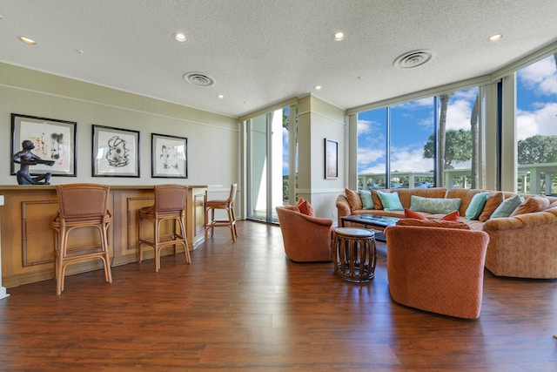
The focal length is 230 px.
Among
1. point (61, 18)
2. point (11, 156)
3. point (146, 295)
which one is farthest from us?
point (11, 156)

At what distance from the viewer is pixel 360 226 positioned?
436 cm

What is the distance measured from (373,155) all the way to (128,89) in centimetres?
566

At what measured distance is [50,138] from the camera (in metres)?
3.83

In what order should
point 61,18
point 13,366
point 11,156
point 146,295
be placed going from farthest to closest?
point 11,156 > point 61,18 > point 146,295 > point 13,366

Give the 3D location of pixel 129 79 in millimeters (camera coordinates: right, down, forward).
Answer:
(-2704, -1923, 4105)

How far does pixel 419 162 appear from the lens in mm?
5109

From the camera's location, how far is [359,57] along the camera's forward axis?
335cm

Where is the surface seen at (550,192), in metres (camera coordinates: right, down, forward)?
(4.31, 0.10, 3.59)

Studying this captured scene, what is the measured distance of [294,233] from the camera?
298cm

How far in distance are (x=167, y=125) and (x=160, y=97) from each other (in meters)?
0.60

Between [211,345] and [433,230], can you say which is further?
[433,230]

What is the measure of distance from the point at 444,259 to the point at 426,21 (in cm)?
262

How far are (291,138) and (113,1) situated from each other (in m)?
3.70

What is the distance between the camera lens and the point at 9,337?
1.54 m

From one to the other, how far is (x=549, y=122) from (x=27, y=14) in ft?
23.2

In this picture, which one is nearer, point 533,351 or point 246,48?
point 533,351

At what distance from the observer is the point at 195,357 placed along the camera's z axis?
4.53 feet

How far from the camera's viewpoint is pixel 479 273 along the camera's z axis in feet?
5.63

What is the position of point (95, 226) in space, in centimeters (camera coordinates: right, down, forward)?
(-206, 46, 255)

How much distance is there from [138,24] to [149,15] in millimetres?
252

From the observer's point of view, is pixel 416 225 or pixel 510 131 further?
pixel 510 131

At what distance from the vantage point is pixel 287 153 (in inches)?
224
